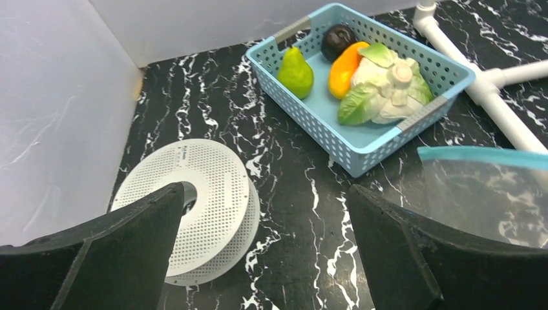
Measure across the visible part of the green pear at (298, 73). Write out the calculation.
Physical size ≈ 6.9 cm
Endpoints: (282, 58), (312, 86)
Apparent size = √((312 - 282)² + (86 - 58)²) = 41 px
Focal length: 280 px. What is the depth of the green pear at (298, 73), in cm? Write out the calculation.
Depth = focal length · physical size / apparent size = 280 · 6.9 / 41 = 47.1 cm
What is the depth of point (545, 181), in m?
0.346
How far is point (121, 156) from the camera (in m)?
0.550
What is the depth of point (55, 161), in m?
0.422
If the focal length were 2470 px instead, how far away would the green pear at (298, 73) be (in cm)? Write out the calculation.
Depth = focal length · physical size / apparent size = 2470 · 6.9 / 41 = 415.7 cm
